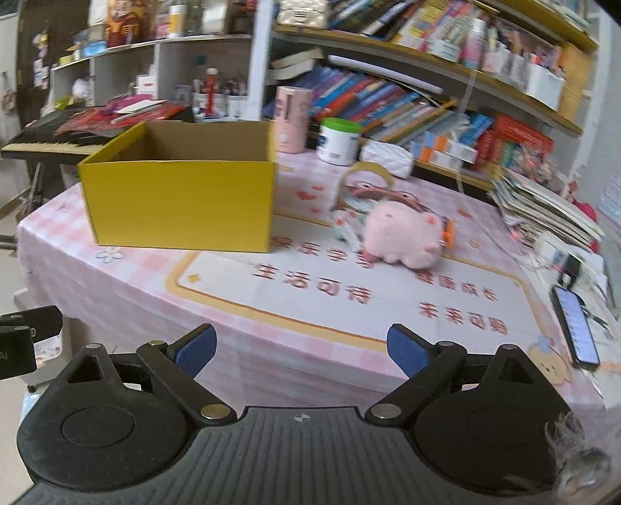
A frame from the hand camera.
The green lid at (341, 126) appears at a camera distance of 23.7 in.
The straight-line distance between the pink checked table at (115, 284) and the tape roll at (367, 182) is 20.2 in.
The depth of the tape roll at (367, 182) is 23.7 in.
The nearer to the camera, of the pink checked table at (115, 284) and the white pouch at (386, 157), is the pink checked table.
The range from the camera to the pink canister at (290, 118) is 24.7 in.
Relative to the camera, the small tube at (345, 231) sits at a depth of 15.1 in.
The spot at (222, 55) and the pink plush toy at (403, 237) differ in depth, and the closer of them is the pink plush toy at (403, 237).
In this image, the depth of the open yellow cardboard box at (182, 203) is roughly 11.9 in.
